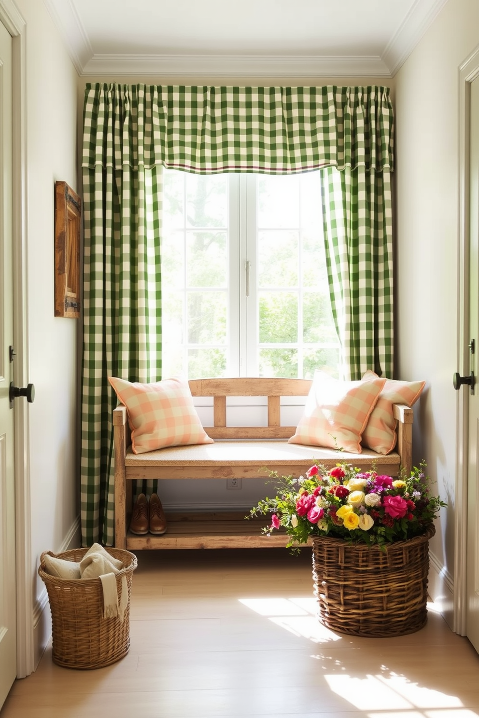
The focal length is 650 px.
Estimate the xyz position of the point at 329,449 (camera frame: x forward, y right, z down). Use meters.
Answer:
(3.28, 0.45, 0.46)

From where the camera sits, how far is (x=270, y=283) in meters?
3.75

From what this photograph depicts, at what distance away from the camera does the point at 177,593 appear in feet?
9.61

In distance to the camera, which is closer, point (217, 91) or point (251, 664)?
point (251, 664)

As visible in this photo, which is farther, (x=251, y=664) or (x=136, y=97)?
(x=136, y=97)

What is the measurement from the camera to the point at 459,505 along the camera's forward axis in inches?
99.1

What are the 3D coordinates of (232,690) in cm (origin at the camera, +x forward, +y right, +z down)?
(215, -2, 110)

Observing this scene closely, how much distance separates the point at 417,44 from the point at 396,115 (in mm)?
461

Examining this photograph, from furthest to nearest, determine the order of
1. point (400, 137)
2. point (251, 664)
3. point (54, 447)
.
point (400, 137), point (54, 447), point (251, 664)

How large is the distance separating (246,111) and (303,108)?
31 centimetres

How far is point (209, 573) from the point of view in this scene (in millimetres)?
3150

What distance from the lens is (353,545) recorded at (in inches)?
96.8

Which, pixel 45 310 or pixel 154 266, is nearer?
pixel 45 310

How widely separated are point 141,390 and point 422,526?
1.48 meters

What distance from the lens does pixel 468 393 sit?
2469 millimetres

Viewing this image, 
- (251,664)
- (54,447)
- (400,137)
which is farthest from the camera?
(400,137)

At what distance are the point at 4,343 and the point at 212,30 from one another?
2011mm

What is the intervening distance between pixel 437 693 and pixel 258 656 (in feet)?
2.06

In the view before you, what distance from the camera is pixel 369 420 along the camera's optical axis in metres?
3.20

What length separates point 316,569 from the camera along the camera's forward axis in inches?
104

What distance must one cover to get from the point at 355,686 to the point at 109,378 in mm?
1831

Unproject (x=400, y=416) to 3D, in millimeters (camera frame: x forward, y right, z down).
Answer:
(3053, 754, 271)

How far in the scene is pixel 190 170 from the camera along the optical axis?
3525mm
